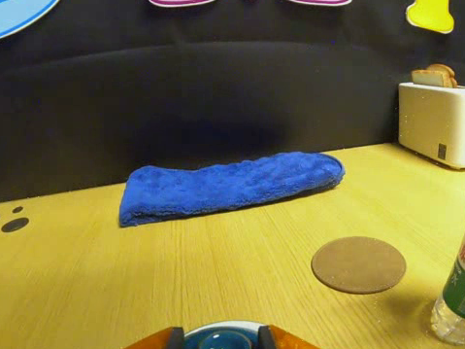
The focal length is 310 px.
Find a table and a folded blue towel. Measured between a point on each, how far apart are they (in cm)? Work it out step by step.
Table: at (57, 290), depth ~ 29.3 cm
Folded blue towel: at (227, 185), depth ~ 49.3 cm
Offset across the image ~ 23.7 cm
Depth offset = 49.3 - 29.3 = 20.0 cm
Distance = sqrt(offset across the image**2 + depth offset**2) = sqrt(23.7**2 + 20.0**2) = 31.0 cm
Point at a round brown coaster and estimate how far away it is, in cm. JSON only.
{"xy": [358, 264], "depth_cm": 26.9}
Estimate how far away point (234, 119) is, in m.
0.545
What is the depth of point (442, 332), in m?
0.155
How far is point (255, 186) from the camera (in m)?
0.465
